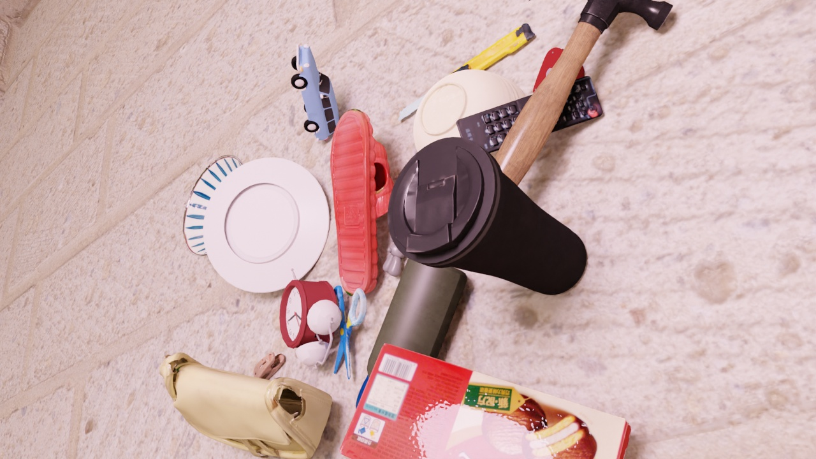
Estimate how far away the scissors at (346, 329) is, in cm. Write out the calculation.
Edges: (350, 294), (350, 379)
Physical span across the view: about 10.8 cm
Span in pixels = 379 - 294 = 85 px
Focal length: about 580 px
Distance from the camera = focal length * physical span / span in pixels = 580 * 10.8 / 85 = 73.7 cm
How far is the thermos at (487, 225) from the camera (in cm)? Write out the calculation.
Edges: (387, 206), (587, 254)
Physical span across the view: about 18.7 cm
Span in pixels = sqrt((587 - 387)^2 + (254 - 206)^2) = 206 px
Distance from the camera = focal length * physical span / span in pixels = 580 * 18.7 / 206 = 52.7 cm
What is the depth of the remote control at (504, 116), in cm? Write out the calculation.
Edges: (461, 137), (595, 91)
Physical span across the view: about 15.4 cm
Span in pixels = sqrt((595 - 461)^2 + (137 - 91)^2) = 142 px
Distance from the camera = focal length * physical span / span in pixels = 580 * 15.4 / 142 = 62.9 cm
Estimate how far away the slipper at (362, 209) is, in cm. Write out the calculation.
Edges: (354, 109), (368, 293)
Physical span across the view: about 24.6 cm
Span in pixels = sqrt((368 - 354)^2 + (293 - 109)^2) = 185 px
Distance from the camera = focal length * physical span / span in pixels = 580 * 24.6 / 185 = 77.1 cm
